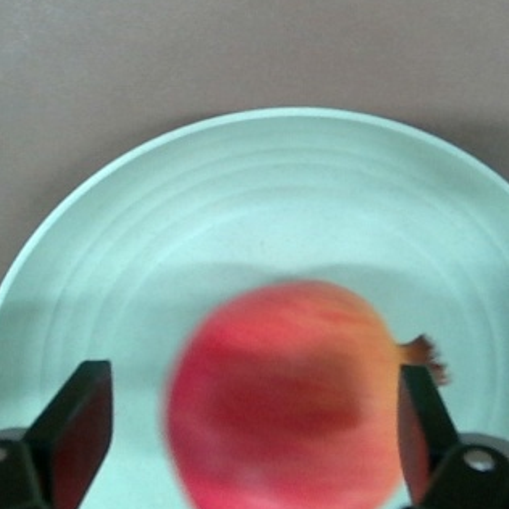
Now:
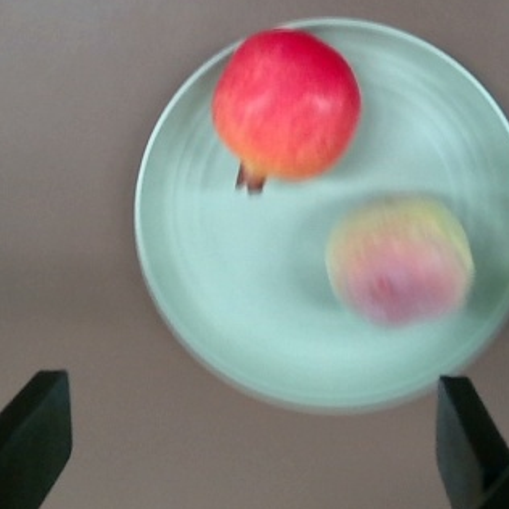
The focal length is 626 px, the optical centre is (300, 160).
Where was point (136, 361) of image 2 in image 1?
out of view
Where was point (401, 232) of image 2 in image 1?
hidden
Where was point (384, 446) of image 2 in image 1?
out of view
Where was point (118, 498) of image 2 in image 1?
out of view
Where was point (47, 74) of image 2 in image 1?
out of view
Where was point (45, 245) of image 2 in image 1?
out of view
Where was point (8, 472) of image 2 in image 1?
on the gripper
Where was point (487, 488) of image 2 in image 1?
on the gripper
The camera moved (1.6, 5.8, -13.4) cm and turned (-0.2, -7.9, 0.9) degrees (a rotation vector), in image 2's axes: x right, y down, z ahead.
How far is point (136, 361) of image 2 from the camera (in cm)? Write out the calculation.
Match in image 1: out of view, so can't triangulate
Depth by eye: about 40.5 cm
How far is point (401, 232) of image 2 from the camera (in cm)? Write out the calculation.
Match in image 1: hidden, so can't triangulate
Depth by eye: about 31.6 cm
